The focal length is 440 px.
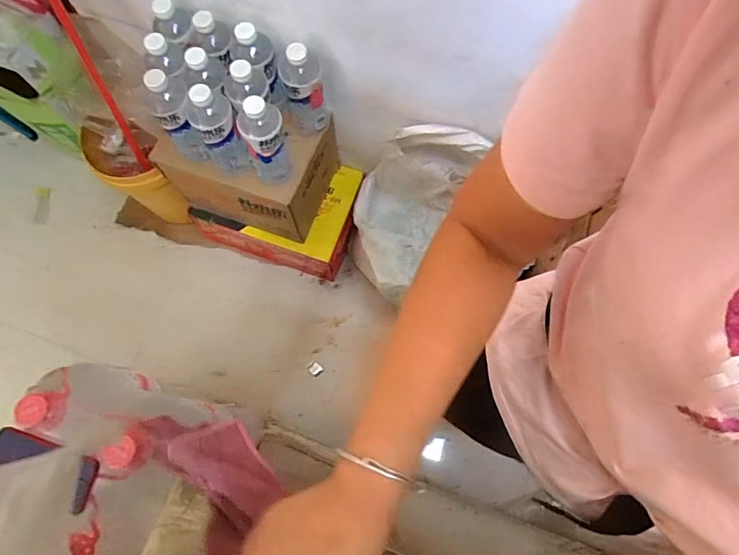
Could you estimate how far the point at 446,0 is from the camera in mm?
679

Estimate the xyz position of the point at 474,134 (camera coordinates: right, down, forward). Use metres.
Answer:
(0.223, -0.303, 0.940)

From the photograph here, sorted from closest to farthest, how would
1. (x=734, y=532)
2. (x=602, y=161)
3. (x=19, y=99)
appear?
(x=602, y=161) → (x=734, y=532) → (x=19, y=99)

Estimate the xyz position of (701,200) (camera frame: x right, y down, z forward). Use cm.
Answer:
(13.6, -3.2, 18.2)

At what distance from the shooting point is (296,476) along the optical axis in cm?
107.7

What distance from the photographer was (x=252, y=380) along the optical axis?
1.338 m

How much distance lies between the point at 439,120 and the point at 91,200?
1.267 metres

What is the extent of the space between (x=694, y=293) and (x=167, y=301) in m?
1.490

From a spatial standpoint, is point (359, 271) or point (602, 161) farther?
point (359, 271)

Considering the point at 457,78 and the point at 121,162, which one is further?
the point at 121,162

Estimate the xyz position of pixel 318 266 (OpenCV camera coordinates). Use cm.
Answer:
(-15.4, -3.3, 134.8)

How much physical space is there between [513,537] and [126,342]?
4.119ft

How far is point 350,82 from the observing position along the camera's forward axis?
3.271 feet

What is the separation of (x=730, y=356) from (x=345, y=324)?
1249mm

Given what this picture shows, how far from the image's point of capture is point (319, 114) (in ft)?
3.296

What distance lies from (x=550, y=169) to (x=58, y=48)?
4.421 feet

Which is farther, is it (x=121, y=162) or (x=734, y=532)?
(x=121, y=162)

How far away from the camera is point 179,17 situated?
0.901 metres

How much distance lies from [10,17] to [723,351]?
62.56 inches

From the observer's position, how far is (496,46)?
0.745 m

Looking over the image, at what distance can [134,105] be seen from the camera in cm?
115.4

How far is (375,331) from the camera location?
4.634 ft

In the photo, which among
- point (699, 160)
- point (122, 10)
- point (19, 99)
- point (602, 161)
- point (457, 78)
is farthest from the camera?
point (19, 99)
